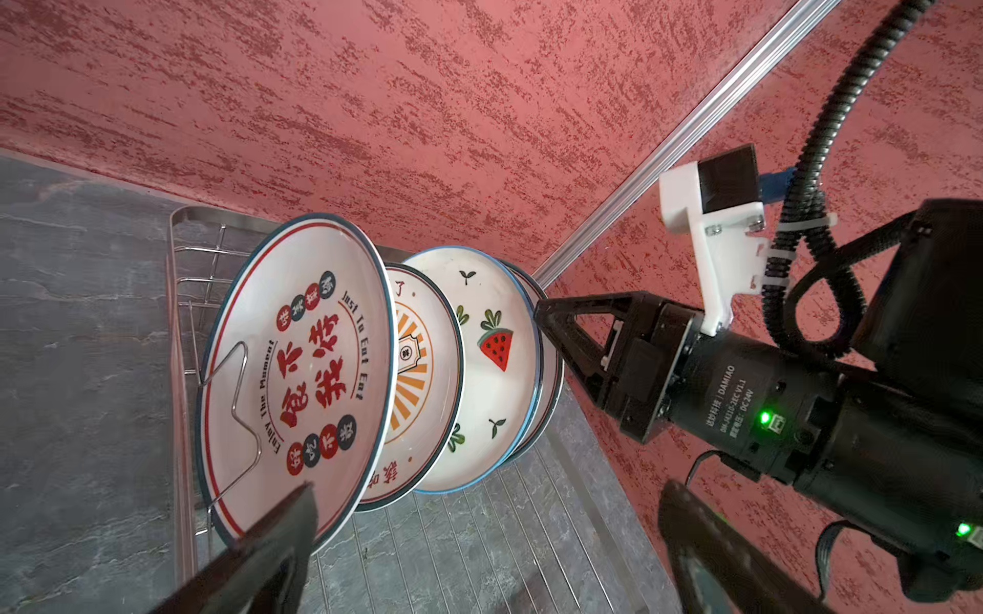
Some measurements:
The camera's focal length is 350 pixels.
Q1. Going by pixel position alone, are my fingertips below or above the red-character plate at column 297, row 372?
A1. Below.

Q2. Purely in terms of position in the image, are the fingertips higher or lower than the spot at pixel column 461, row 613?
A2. Higher.

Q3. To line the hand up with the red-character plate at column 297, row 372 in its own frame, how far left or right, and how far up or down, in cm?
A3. Left by 12.8 centimeters; down by 5.7 centimeters.

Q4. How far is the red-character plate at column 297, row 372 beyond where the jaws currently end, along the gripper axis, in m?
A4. 0.132 meters.

